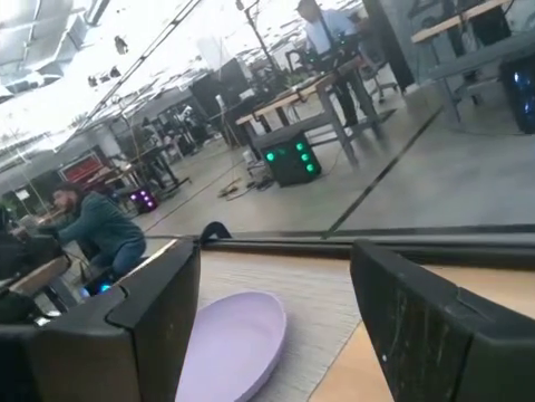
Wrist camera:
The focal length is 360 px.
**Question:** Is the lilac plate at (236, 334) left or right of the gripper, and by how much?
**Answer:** left by 2.2cm

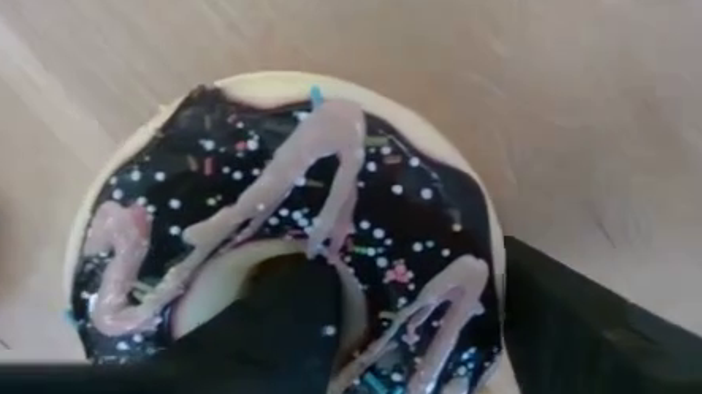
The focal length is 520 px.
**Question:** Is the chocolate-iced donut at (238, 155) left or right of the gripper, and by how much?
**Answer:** left by 3.0cm

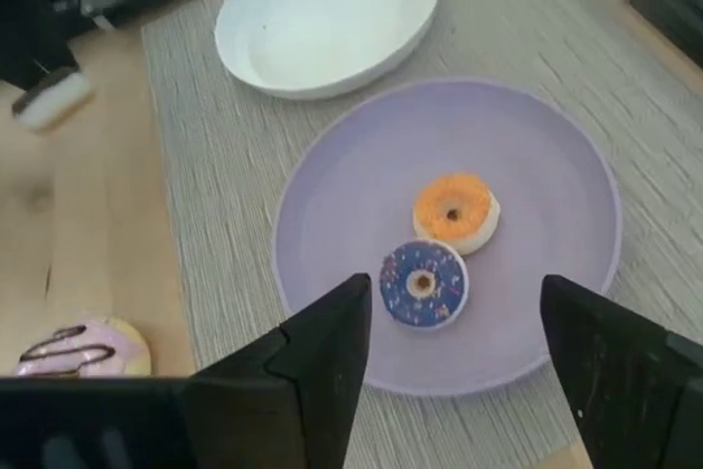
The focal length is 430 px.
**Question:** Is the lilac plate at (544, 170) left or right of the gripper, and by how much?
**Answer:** right by 7.0cm

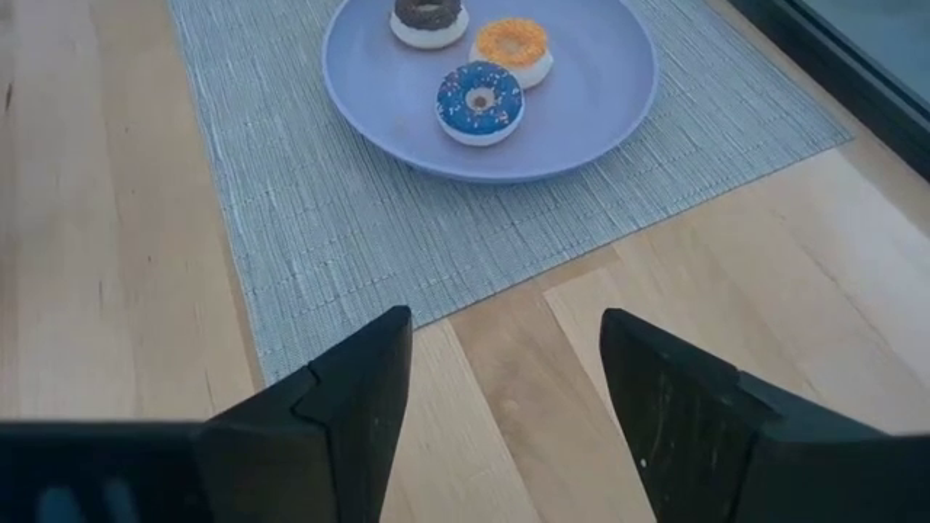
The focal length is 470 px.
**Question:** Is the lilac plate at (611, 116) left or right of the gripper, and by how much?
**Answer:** right by 7.6cm

